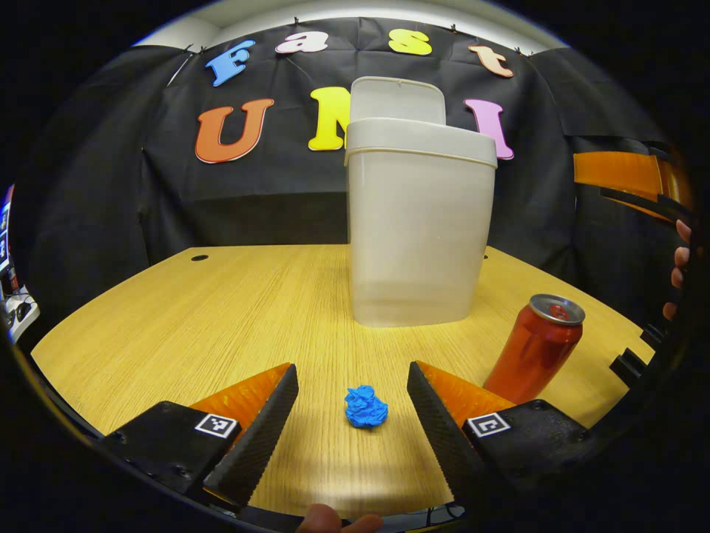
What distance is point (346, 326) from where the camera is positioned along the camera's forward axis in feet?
0.98

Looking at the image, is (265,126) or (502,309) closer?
(502,309)

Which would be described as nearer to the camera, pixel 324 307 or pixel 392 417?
pixel 392 417

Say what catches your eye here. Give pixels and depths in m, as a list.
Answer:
- crumpled paper (364, 406): 0.144 m
- bin (418, 223): 0.248 m
- worktop (183, 332): 0.247 m

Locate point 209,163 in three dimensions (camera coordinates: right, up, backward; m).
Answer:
(-0.477, 0.385, -0.600)

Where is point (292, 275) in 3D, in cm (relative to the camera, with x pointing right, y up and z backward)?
(-12.7, -1.9, -47.0)

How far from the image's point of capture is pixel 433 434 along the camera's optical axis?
84 millimetres

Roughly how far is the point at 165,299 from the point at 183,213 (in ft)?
1.58

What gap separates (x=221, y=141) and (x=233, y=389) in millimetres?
830

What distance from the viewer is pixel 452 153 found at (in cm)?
21.4

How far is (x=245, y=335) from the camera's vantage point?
263mm

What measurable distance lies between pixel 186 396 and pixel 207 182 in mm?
725

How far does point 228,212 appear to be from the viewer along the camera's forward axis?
25.81 inches

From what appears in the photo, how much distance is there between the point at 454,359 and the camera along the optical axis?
0.23m

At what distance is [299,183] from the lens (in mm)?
650

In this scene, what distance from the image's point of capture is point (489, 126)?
1.895 ft

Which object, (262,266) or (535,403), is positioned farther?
(262,266)

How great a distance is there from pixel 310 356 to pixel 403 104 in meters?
0.48
